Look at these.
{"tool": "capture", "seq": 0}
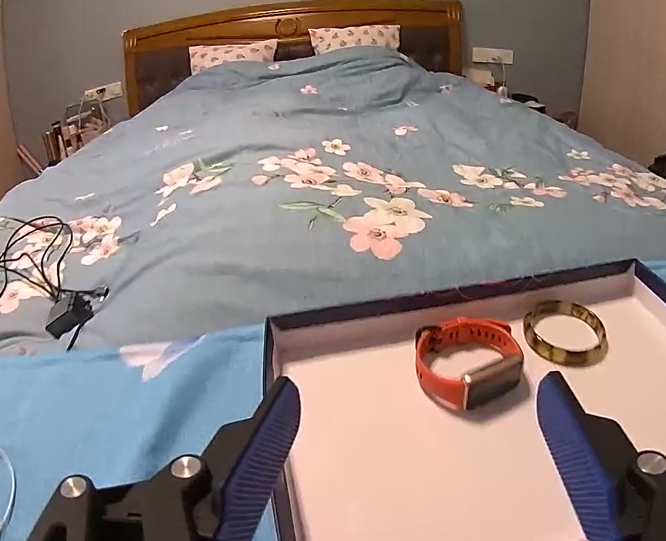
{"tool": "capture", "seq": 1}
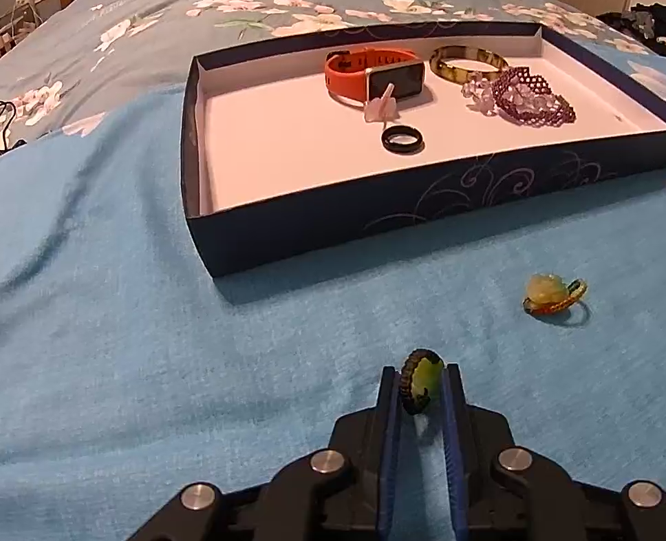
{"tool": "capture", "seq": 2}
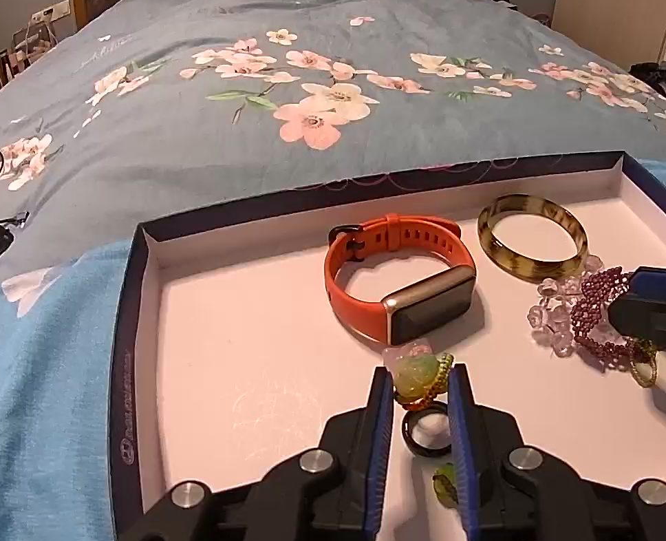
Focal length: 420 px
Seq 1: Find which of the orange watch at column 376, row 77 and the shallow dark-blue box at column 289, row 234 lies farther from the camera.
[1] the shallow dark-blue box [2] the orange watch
[2] the orange watch
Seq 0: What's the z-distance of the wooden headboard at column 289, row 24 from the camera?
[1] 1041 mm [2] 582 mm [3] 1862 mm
[3] 1862 mm
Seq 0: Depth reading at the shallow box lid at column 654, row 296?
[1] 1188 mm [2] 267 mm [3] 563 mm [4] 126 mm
[2] 267 mm
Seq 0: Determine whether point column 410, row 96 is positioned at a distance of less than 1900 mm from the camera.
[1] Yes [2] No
[1] Yes
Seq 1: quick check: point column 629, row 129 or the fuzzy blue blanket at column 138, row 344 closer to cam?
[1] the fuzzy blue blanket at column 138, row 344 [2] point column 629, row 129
[1] the fuzzy blue blanket at column 138, row 344
